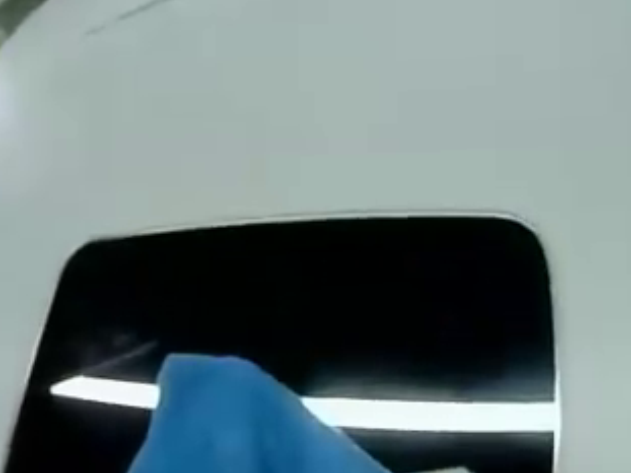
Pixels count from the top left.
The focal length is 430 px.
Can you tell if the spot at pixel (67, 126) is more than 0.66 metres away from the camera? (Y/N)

N

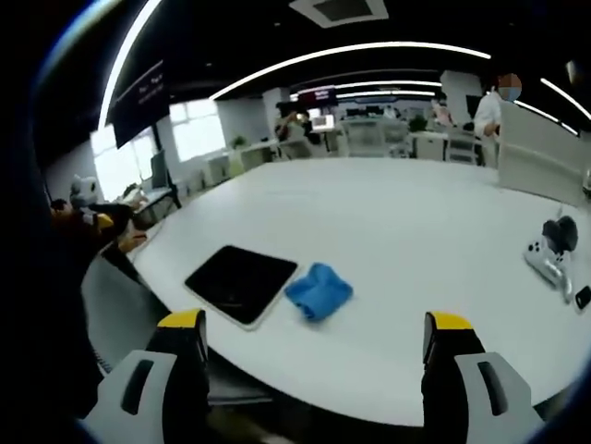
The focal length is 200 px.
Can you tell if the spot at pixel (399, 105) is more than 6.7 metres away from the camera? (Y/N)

N

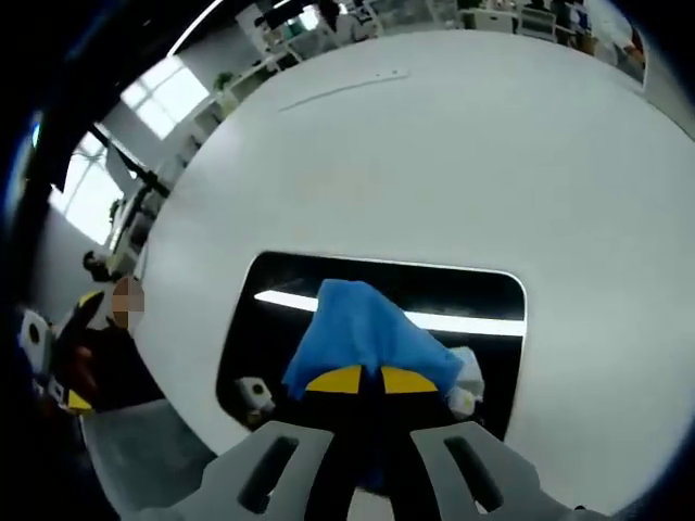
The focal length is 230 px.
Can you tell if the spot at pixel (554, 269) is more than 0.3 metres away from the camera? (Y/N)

N

